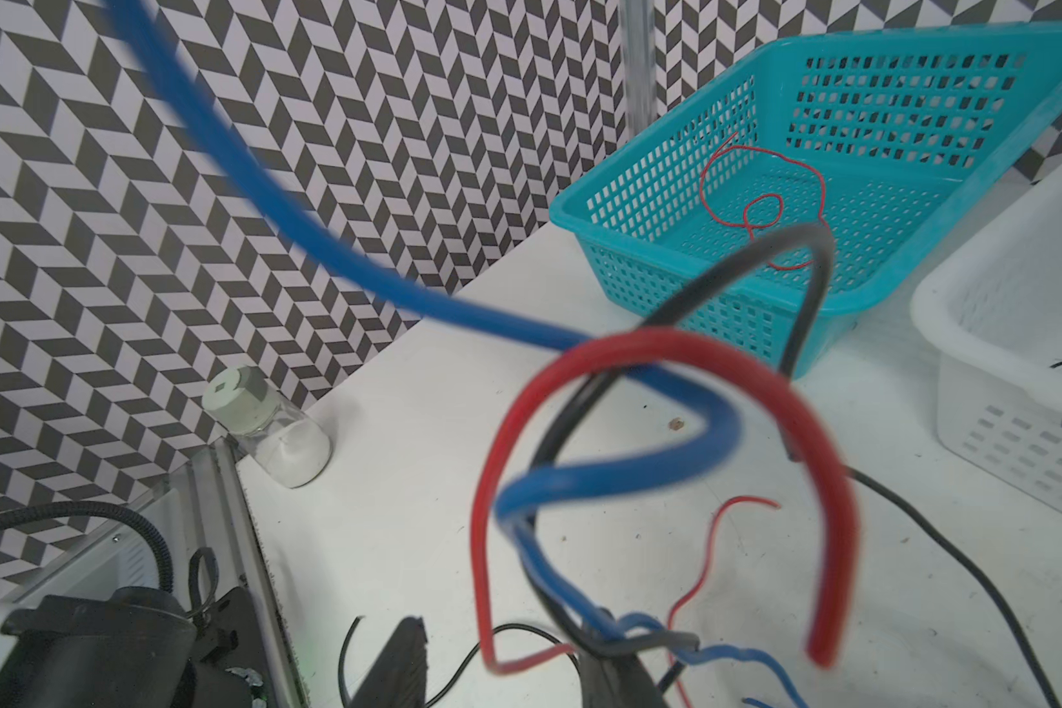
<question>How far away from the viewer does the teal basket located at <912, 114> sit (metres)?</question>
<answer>Around 0.41 metres.</answer>
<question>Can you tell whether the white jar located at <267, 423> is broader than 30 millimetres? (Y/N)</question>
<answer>Y.</answer>
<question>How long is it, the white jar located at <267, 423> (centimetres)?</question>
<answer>Around 13 centimetres.</answer>
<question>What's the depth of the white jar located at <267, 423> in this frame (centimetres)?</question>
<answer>Around 40 centimetres.</answer>
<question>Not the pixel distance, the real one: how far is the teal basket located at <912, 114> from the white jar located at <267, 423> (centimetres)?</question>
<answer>Around 67 centimetres.</answer>
